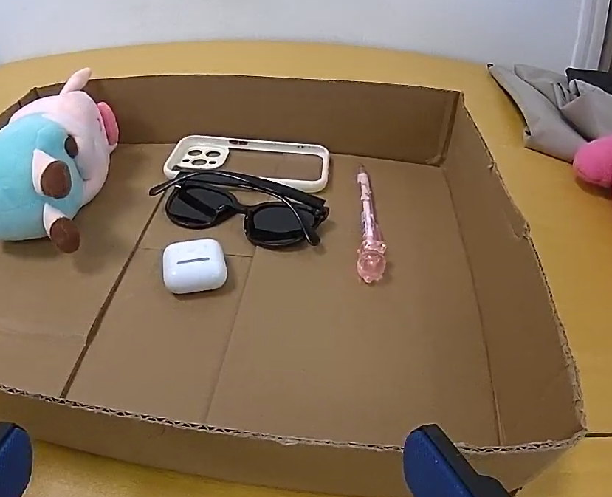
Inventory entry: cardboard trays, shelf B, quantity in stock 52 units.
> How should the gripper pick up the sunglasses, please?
Please grip them gently by the frame, keeping the jaws off the lenses to avoid scratches.
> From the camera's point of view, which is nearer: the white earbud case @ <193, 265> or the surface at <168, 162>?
The white earbud case @ <193, 265>
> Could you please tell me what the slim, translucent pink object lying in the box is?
A pink pen
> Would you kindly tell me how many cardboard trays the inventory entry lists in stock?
The entry lists 52 units in stock.
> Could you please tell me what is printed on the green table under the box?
The table is actually yellow, not green.
